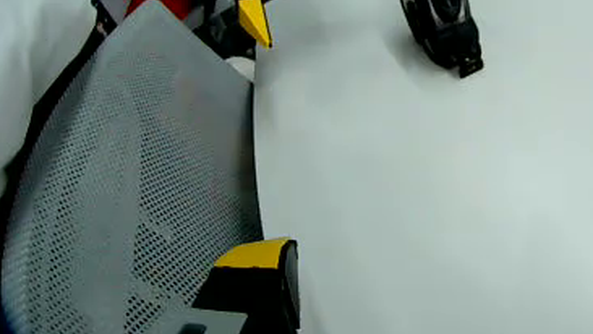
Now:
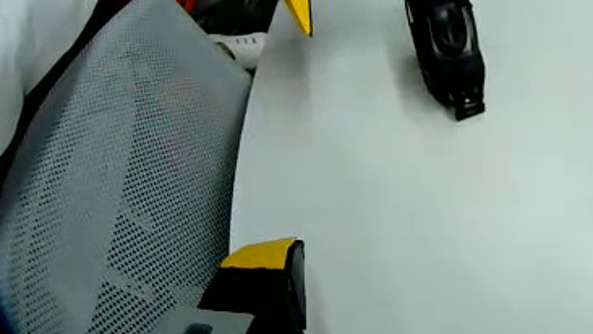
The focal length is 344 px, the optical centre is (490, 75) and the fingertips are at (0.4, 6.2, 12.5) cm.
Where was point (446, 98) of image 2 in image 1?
[448, 60]
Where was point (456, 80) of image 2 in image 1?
[455, 43]
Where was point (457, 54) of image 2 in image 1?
[454, 20]
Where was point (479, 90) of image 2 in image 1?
[476, 49]
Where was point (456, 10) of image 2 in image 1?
out of view
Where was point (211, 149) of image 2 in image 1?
[225, 153]
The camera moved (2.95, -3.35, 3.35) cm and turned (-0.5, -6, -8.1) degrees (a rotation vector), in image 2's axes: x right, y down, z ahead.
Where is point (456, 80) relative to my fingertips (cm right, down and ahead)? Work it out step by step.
In image 1: (455, 43)
Lens distortion: small
With the camera's turn undone = (455, 43) rotated by (0.5, 6, 8.1) degrees = (496, 38)
Disparity in y = 38 - 80 = -42 px
Pixels from centre = 38 - 75 = -37 px
Depth = (focal length * move down - pixels from centre * move ahead) / disparity = (344 * (-3.35) - (-37) * 3.35) / (-42) = (-1152.4 - (-123.95)) / (-42) = -1028.45 / (-42) = 24.5 cm
Right of the camera = (x - centre x) * depth / focal length = (456 - 490) * 24.5 / 344 = -2.4 cm
Down from the camera = (y - centre y) * depth / focal length = (80 - 75) * 24.5 / 344 = 0.4 cm
From the fingertips = (right, down, depth) - fingertips = (-2.4, 0.4, 24.5) - (0.4, 6.2, 12.5) = (-2.8, -5.8, 12.0) cm
Between the fingers? no
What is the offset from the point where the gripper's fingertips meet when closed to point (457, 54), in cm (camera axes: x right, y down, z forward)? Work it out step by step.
In image 1: (454, 20)
Lens distortion: small
With the camera's turn undone = (454, 20) rotated by (0.5, 6, 8.1) degrees = (498, 15)
Disparity in x = 498 - 457 = 41 px
Pixels from centre = 498 - 490 = 8 px
Depth = (focal length * move right - pixels from centre * move ahead) / disparity = (344 * 2.95 - 8 * 3.35) / 41 = (1014.8 - 26.8) / 41 = 988 / 41 = 24.1 cm
Right of the camera = (x - centre x) * depth / focal length = (457 - 490) * 24.1 / 344 = -2.3 cm
Down from the camera = (y - centre y) * depth / focal length = (54 - 75) * 24.1 / 344 = -1.5 cm
From the fingertips = (right, down, depth) - fingertips = (-2.3, -1.5, 24.1) - (0.4, 6.2, 12.5) = (-2.7, -7.7, 11.6) cm
Between the fingers? no
